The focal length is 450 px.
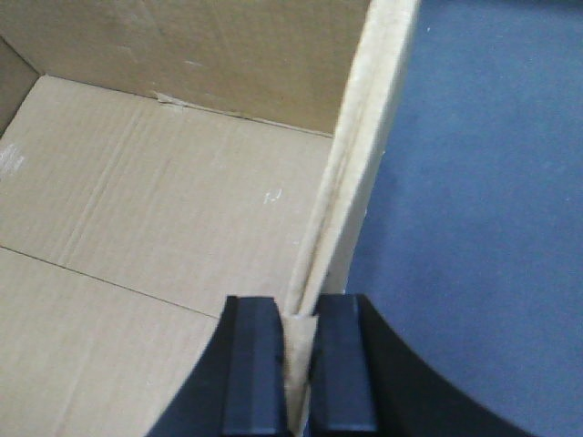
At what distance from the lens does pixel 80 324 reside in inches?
11.72

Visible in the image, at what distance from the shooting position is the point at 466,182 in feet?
1.825

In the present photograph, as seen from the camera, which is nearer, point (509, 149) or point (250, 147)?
point (250, 147)

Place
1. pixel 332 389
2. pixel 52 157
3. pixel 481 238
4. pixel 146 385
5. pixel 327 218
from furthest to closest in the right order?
pixel 481 238, pixel 52 157, pixel 146 385, pixel 327 218, pixel 332 389

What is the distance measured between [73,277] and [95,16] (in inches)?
6.84

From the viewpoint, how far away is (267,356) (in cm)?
8.9

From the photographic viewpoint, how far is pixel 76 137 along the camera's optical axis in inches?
14.24

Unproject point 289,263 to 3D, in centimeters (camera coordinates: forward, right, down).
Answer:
(31.5, -0.1, 4.2)

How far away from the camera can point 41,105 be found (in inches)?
14.93

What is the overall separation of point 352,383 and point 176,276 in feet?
0.785

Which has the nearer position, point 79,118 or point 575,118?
point 79,118

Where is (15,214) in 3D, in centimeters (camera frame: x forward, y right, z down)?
(33.9, -20.5, 0.8)

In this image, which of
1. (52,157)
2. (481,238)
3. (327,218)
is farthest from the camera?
(481,238)

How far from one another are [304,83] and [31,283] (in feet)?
0.764

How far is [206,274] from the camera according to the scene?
0.980 feet

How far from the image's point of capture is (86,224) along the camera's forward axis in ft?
1.082

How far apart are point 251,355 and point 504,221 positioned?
509mm

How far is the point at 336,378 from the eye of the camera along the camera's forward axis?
0.079m

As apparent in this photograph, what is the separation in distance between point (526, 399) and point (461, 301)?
107 millimetres

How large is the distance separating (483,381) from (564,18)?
1.783 feet

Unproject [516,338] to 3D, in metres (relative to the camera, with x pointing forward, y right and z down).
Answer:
(0.466, 0.231, 0.138)

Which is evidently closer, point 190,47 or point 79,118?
point 190,47

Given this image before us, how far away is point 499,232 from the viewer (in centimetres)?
52.4
